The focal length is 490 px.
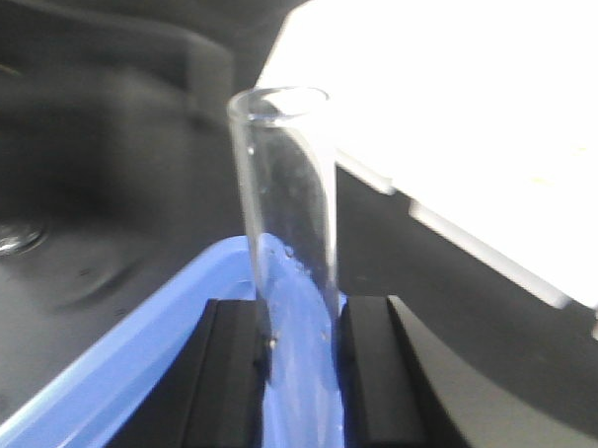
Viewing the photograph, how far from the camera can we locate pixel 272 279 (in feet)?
0.33

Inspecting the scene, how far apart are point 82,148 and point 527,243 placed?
1.340 feet

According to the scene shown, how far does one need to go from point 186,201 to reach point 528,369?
30.3 centimetres

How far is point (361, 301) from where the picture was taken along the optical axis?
0.11 m

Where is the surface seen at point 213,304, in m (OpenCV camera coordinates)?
(-0.019, 0.018, 0.111)

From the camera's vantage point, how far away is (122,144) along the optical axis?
48.8cm

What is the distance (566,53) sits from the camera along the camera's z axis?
42.8 cm

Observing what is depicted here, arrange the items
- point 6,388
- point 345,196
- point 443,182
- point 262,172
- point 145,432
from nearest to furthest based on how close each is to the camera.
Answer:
point 145,432, point 262,172, point 6,388, point 443,182, point 345,196

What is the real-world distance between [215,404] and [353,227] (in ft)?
1.16

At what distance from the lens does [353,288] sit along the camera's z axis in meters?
0.39

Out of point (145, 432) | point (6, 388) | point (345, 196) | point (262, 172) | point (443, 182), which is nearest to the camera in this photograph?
point (145, 432)

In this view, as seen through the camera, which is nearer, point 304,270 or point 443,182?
point 304,270

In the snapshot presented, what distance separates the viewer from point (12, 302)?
38.5 centimetres

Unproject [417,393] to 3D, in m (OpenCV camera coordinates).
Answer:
(0.019, 0.028, 0.082)

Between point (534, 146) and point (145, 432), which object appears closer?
point (145, 432)

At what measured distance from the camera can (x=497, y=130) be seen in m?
0.43

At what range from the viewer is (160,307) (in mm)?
350

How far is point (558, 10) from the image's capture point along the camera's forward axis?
1.553 ft

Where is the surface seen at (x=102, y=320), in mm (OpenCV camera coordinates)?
(-148, 72, 377)

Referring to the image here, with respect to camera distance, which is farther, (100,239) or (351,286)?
(100,239)

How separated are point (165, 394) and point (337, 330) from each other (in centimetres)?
3.8

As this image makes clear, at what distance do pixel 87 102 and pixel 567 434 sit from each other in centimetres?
55.2

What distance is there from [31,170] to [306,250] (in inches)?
17.50
